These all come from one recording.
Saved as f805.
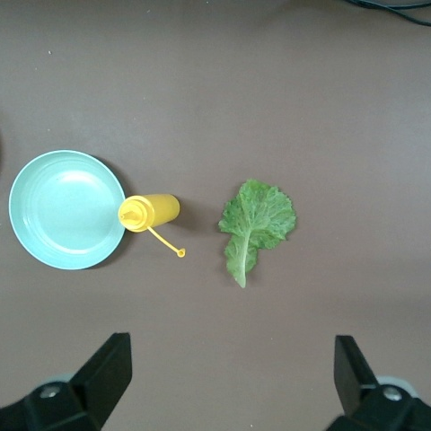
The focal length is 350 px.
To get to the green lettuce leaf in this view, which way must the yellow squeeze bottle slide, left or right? Right.
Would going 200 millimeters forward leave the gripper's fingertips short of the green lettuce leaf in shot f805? Yes.
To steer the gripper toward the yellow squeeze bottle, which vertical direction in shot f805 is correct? Up.
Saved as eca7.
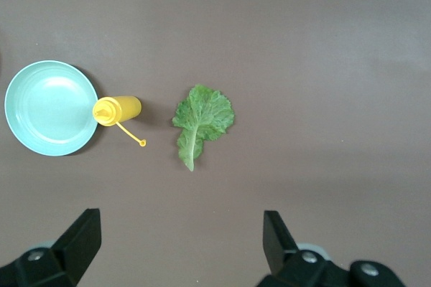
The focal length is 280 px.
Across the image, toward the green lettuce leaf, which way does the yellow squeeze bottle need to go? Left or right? Right.
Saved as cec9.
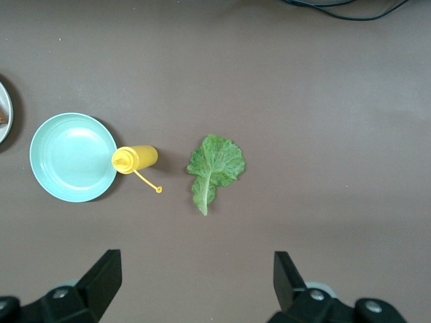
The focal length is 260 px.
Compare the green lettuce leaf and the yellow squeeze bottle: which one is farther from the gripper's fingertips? The green lettuce leaf.
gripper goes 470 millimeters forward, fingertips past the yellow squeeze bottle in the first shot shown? Yes.
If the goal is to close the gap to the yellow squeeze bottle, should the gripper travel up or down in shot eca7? Up.
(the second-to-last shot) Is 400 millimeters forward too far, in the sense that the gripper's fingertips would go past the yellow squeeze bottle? Yes.
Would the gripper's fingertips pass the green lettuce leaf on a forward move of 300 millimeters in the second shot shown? No.
